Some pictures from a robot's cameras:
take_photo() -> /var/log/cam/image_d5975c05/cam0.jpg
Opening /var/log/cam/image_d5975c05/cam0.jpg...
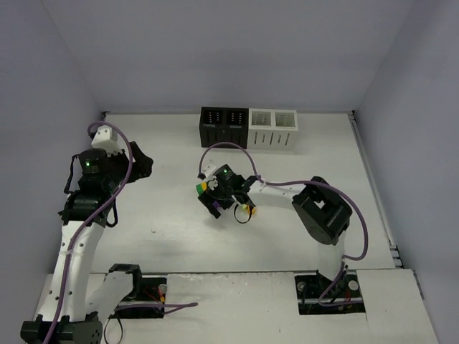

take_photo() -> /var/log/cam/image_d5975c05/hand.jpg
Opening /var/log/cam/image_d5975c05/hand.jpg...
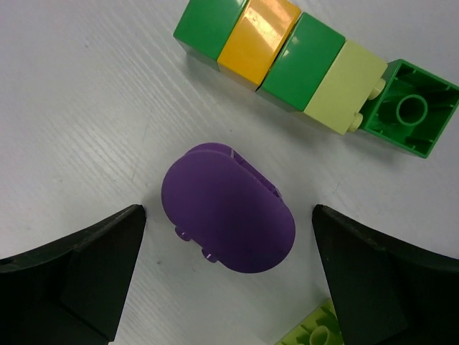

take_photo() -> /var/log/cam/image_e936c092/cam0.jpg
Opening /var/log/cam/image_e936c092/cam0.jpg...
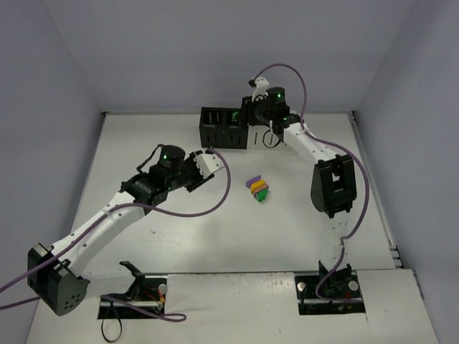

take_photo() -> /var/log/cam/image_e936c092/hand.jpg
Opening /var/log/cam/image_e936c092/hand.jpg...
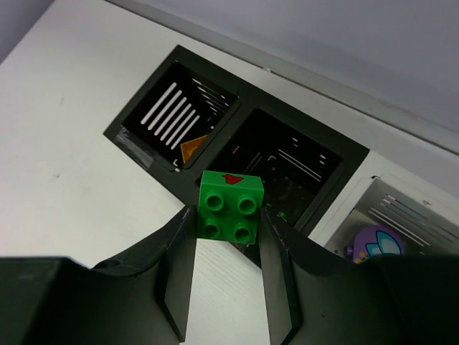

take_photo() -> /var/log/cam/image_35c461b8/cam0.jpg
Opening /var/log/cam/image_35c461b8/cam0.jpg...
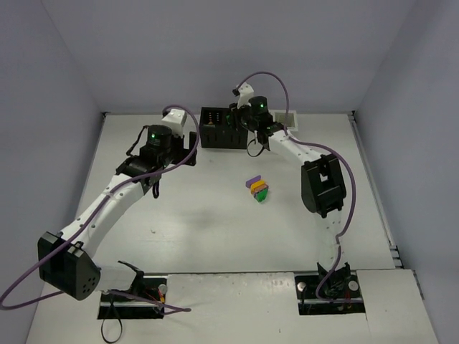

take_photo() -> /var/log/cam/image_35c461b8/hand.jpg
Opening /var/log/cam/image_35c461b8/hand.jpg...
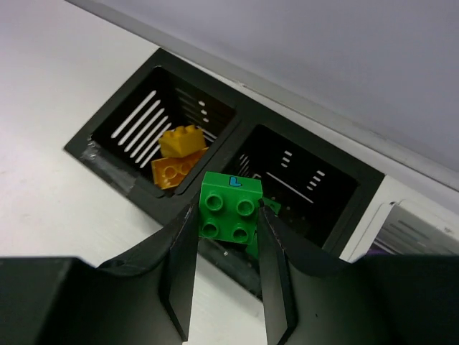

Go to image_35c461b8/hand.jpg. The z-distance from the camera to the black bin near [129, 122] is 223 mm.
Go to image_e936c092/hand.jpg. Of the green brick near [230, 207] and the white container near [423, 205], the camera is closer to the green brick.
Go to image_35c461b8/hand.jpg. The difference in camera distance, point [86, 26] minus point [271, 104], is 63 mm.
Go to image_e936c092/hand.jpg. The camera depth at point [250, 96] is 220 mm.
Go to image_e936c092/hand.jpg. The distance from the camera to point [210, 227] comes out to 141 mm.
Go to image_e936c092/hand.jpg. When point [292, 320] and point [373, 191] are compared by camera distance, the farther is point [373, 191].
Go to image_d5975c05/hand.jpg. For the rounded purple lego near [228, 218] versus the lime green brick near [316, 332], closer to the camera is the rounded purple lego.
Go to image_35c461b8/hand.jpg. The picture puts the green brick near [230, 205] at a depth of 143 mm.
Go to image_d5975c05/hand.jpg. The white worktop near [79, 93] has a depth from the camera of 142 mm.
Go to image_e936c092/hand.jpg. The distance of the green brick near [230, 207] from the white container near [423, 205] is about 120 mm.
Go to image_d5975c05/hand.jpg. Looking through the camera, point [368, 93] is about 108 mm away.
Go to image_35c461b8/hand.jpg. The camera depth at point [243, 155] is 199 mm.
